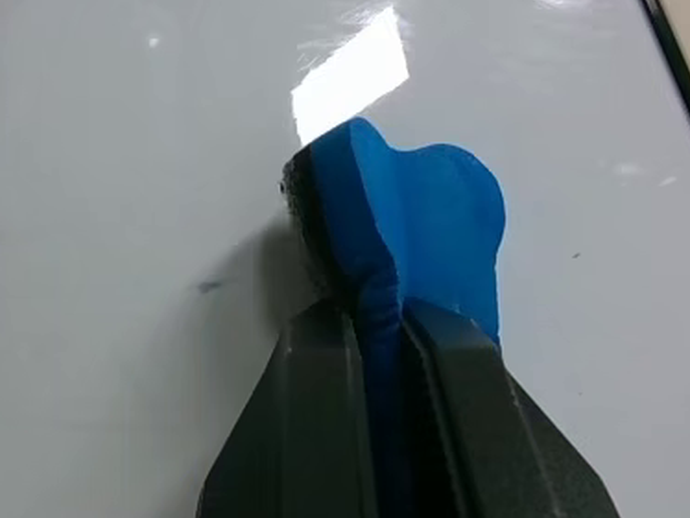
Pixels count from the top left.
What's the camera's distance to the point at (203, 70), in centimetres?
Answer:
About 12.4 cm.
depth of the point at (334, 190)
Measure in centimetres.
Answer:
About 9.7 cm.
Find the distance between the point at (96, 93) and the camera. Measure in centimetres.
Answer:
About 11.9 cm.
